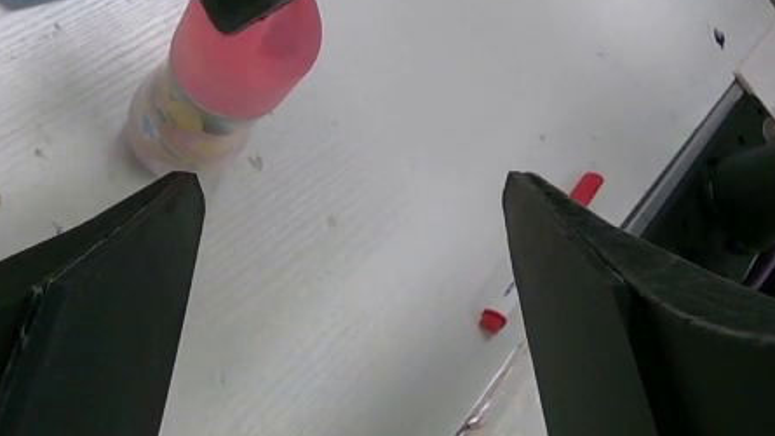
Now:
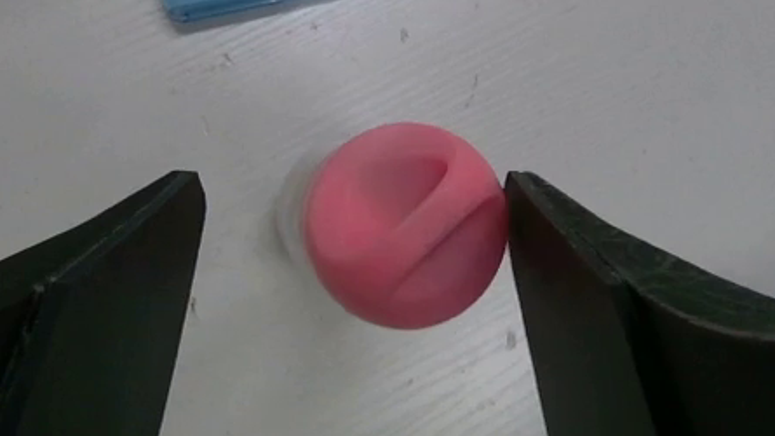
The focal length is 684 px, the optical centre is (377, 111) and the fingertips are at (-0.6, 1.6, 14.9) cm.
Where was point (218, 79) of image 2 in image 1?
[52, 44]
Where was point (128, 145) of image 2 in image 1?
out of view
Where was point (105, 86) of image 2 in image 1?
out of view
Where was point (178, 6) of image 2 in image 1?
out of view
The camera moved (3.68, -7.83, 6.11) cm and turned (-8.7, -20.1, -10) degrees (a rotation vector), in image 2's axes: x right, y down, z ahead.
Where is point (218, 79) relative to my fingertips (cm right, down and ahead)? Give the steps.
In image 1: (52, 44)
Lens distortion: small
Corrected for the turn = (52, 44) rotated by (8.7, 20.1, 10) degrees = (331, -85)
Parallax in y = -85 − 79 = -164 px
Pixels from centre = -85 − 111 = -196 px
Depth = (focal length × move down − pixels from centre × move ahead) ÷ parallax = (684 × (-7.83) − (-196) × 6.11) ÷ (-164) = (-5355.72 − (-1197.56)) ÷ (-164) = -4158.16 ÷ (-164) = 25.4 cm
Right of the camera = (x − centre x) × depth ÷ focal length = (218 − 377) × 25.4 ÷ 684 = -5.9 cm
Down from the camera = (y − centre y) × depth ÷ focal length = (79 − 111) × 25.4 ÷ 684 = -1.2 cm
Offset = (right, down, depth) − fingertips = (-5.9, -1.2, 25.4) − (-0.6, 1.6, 14.9) = (-5.3, -2.8, 10.5) cm
Between the fingers? no
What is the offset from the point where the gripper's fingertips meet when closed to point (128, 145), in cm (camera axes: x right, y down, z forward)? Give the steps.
In image 1: out of view, so can't triangulate
Depth by eye ≈ 24.4 cm
Right of the camera = (x − centre x) × depth ÷ focal length = (128 − 377) × 24.4 ÷ 684 = -8.9 cm
Down from the camera = (y − centre y) × depth ÷ focal length = (145 − 111) × 24.4 ÷ 684 = 1.2 cm
Offset = (right, down, depth) − fingertips = (-8.9, 1.2, 24.4) − (-0.6, 1.6, 14.9) = (-8.3, -0.4, 9.5) cm
Between the fingers? no
